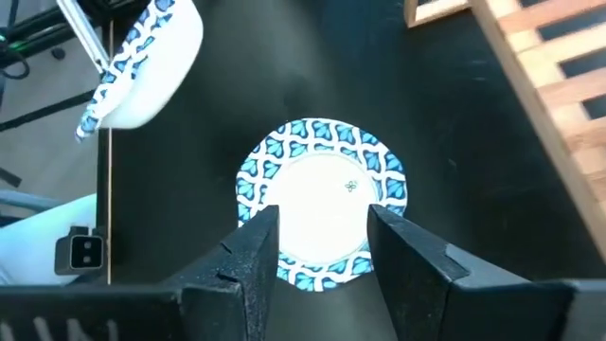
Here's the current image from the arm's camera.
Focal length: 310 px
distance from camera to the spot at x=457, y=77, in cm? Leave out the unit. 36.5
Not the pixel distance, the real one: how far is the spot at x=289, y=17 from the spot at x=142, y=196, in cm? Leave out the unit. 33.9
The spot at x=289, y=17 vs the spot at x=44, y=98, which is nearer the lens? spot at x=289, y=17
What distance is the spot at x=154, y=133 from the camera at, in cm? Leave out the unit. 46.1
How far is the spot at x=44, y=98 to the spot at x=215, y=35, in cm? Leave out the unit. 223.3
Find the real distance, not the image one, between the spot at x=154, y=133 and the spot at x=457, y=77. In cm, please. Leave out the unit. 42.3
